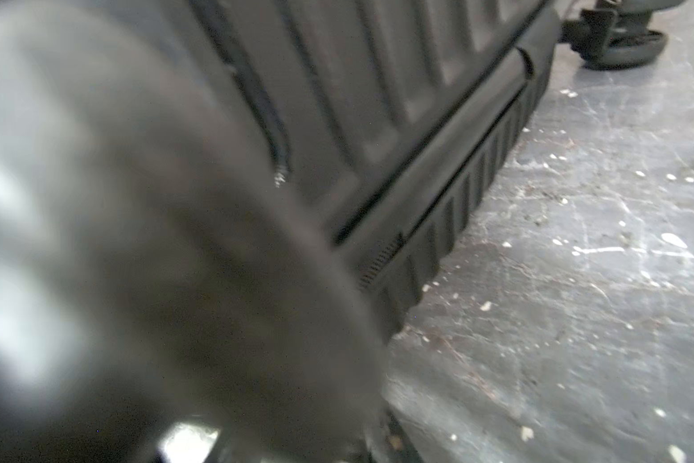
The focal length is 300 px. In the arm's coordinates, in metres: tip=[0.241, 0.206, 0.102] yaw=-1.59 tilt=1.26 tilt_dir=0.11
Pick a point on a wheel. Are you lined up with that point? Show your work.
Wheel: at (632, 51)
Going straight down, the gripper lands at: (382, 459)
Gap right in the picture ≈ 0.240 m
Gap up in the picture ≈ 0.238 m
Picture right, in the arm's axes = (cos(yaw), sin(yaw)) = (cos(-1.59), sin(-1.59)) = (-0.019, -1.000)
Picture up, in the arm's axes = (-sin(yaw), cos(yaw)) = (1.000, -0.019)
Move = gap right × picture right + gap up × picture up = 0.240 × (-0.019, -1.000) + 0.238 × (1.000, -0.019) = (0.233, -0.245) m
Target = tip + move = (0.241, 0.206) + (0.233, -0.245) = (0.474, -0.039) m
Distance to move = √(0.233² + (-0.245)²) = 0.338 m
Lined up (within 0.02 m)? 0.338 ≥ 0.02, so no
